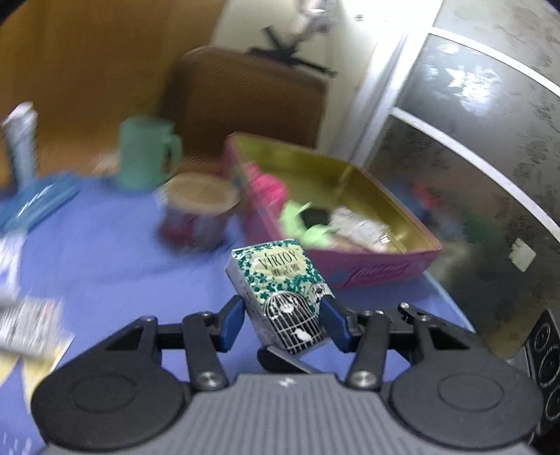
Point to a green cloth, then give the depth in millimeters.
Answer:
(297, 217), 394 millimeters

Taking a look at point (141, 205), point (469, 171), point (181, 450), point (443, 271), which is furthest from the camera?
point (443, 271)

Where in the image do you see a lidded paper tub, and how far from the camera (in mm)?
(196, 210), 248 mm

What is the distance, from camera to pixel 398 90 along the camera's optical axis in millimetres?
542

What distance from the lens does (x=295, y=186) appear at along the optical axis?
0.508m

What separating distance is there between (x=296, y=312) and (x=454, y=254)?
54.6cm

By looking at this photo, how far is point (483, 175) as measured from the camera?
435 millimetres

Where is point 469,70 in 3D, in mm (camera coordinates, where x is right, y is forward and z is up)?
(422, 392, 390)

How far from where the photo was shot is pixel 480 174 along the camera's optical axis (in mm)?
439

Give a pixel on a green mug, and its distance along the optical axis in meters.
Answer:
(147, 157), 0.315 meters

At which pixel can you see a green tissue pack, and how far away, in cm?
(280,280), 14.6 cm

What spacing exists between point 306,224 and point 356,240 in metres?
0.080

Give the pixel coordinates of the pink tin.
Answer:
(367, 273)

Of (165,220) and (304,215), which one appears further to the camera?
(304,215)

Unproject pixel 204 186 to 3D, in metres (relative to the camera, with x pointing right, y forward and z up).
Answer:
(-0.096, 0.293, 0.062)

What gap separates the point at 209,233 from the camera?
270mm

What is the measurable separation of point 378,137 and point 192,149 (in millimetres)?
468

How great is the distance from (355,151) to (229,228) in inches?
19.40

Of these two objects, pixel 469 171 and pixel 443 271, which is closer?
pixel 469 171

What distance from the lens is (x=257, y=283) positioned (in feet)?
0.463

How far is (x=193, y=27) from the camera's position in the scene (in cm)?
29.6

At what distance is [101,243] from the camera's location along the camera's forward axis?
0.745ft

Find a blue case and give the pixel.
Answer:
(38, 206)
